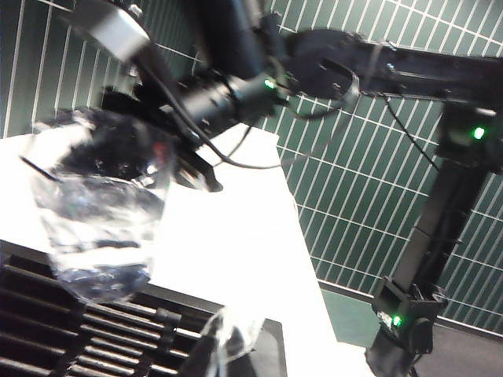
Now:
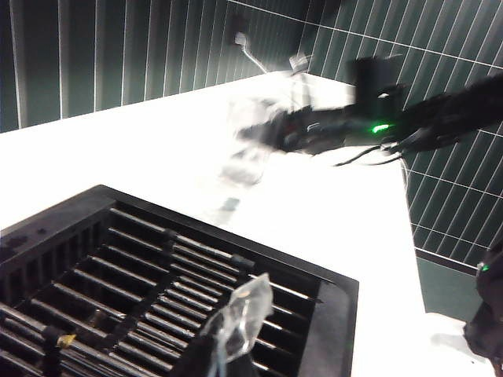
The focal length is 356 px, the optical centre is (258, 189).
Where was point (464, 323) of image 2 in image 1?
[364, 349]
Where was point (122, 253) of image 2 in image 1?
[18, 317]
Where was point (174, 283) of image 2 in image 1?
[87, 348]
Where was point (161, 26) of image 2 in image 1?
[56, 53]
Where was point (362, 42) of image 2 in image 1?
hidden
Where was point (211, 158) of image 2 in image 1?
hidden
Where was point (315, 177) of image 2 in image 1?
[223, 216]
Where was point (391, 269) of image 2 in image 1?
[304, 306]
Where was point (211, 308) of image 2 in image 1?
[132, 371]
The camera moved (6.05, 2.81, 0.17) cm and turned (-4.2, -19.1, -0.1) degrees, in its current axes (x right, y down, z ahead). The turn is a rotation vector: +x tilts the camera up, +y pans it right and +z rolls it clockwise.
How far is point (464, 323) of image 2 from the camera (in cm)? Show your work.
Match in image 1: (364, 349)
Lens distortion: small
With the camera's turn undone = (364, 349) rotated by (4.2, 19.1, 0.1) degrees = (507, 343)
Shift in x = 507 − 464 = 43 px
Pixels from centre = 507 − 258 = 249 px
Depth = (focal length × move right − pixels from centre × move ahead) / shift = (356 × 6.05 − 249 × 0.17) / 43 = (2153.8 − 42.33) / 43 = 2111.47 / 43 = 49.1 cm
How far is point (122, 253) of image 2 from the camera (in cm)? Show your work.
Match in image 1: (18, 317)
Lens distortion: small
With the camera's turn undone = (18, 317) rotated by (4.2, 19.1, 0.1) degrees = (166, 272)
Shift in x = 166 − 122 = 44 px
Pixels from centre = 166 − 258 = -92 px
Depth = (focal length × move right − pixels from centre × move ahead) / shift = (356 × 6.05 − (-92) × 0.17) / 44 = (2153.8 − (-15.64)) / 44 = 2169.44 / 44 = 49.3 cm
